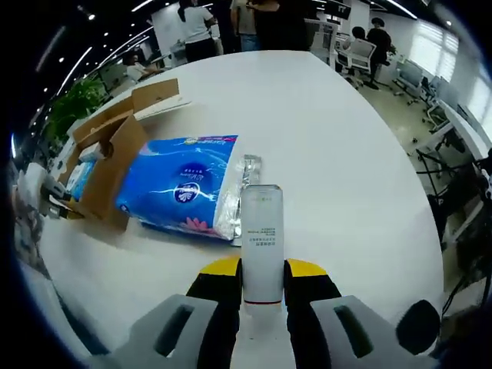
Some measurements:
How broad is the white tube located at (263, 238)?
Options: 0.006 meters | 0.013 meters | 0.027 meters
-> 0.027 meters
Need depth of the counter located at (338, 154) from the camera.
Options: 0.367 meters | 0.211 meters
-> 0.211 meters
